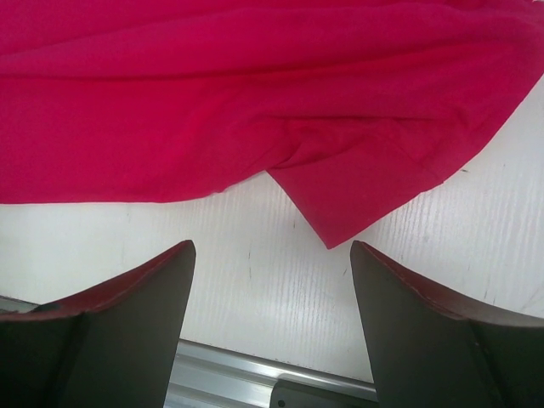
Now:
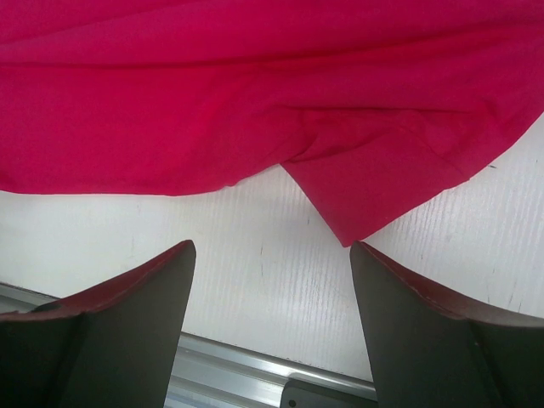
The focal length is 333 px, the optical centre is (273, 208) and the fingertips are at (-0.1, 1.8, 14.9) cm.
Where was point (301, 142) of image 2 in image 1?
[285, 149]
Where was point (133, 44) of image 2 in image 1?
[125, 57]
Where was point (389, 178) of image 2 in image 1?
[369, 182]
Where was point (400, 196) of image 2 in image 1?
[380, 199]
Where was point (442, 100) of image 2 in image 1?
[416, 109]
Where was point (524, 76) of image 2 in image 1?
[488, 87]
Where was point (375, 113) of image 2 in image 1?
[355, 122]
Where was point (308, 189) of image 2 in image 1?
[293, 194]
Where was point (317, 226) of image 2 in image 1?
[303, 230]
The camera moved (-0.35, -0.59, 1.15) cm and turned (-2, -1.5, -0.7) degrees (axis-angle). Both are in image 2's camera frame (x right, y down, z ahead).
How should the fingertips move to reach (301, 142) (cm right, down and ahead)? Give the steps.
Match in image 1: (285, 149)
Lens distortion: small
With the camera's turn undone = (285, 149) rotated by (2, 1.5, 0.7) degrees = (295, 137)
Shift in x = 295 − 301 = -6 px, too small to triangulate
Estimated depth ≈ 25.3 cm
Right of the camera = (x − centre x) × depth / focal length = (301 − 273) × 25.3 / 333 = 2.1 cm
Down from the camera = (y − centre y) × depth / focal length = (142 − 208) × 25.3 / 333 = -5.0 cm
From the fingertips = (right, down, depth) − fingertips = (2.1, -5.0, 25.3) − (-0.1, 1.8, 14.9) = (2.2, -6.8, 10.4) cm
Would closing now pinch that exact spot? no
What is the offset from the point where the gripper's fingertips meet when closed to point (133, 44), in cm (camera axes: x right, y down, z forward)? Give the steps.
Match in image 1: (125, 57)
Lens distortion: small
With the camera's turn undone = (125, 57) rotated by (2, 1.5, 0.7) degrees = (135, 43)
Shift in x = 135 − 133 = 2 px, too small to triangulate
Estimated depth ≈ 27.1 cm
Right of the camera ≈ -11.6 cm
Down from the camera ≈ -13.5 cm
From the fingertips = (right, down, depth) − fingertips = (-11.6, -13.5, 27.1) − (-0.1, 1.8, 14.9) = (-11.5, -15.3, 12.2) cm
Would closing now pinch that exact spot? no
